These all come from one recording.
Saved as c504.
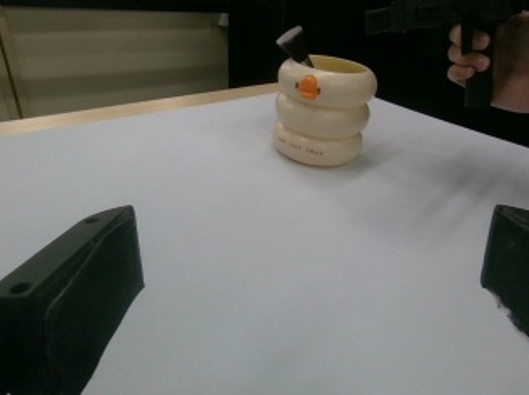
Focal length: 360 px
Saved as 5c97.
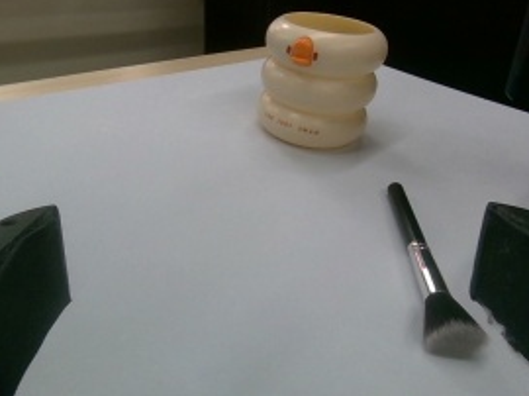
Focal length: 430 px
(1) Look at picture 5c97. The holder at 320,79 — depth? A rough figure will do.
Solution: Its depth is about 13 inches.
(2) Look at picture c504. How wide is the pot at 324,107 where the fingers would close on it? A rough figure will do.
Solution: Looks like 4 inches.
